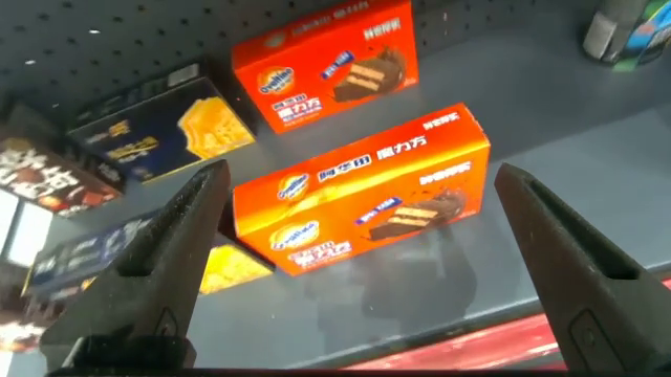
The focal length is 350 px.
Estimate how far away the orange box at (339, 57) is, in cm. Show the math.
Real span ≈ 17.4 cm
Endpoints: (248, 92), (412, 31)
Apparent span = √((412 - 248)² + (92 - 31)²) = 175 px
Distance from the camera = focal length · real span / apparent span = 350 · 17.4 / 175 = 34.8 cm
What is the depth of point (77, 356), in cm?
6.0
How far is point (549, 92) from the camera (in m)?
0.337
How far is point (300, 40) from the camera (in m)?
0.323
